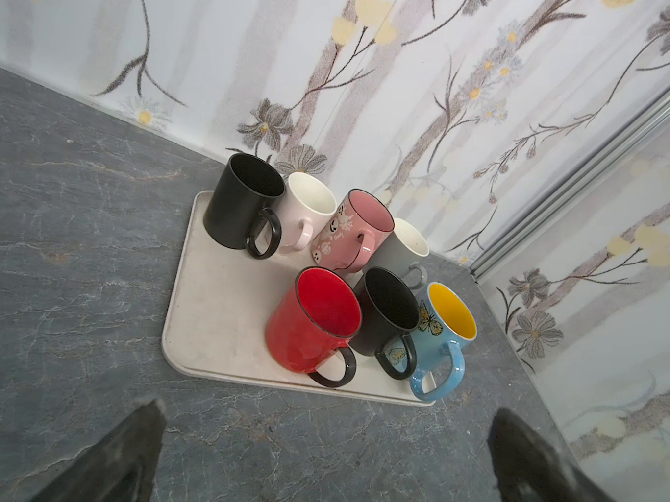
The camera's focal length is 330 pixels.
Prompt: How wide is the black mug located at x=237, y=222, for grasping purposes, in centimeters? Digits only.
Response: 8.7

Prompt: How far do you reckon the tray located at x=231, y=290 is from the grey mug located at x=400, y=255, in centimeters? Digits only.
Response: 27.1

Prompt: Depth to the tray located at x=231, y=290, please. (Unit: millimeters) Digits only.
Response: 409

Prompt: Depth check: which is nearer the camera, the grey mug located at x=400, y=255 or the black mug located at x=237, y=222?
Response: black mug

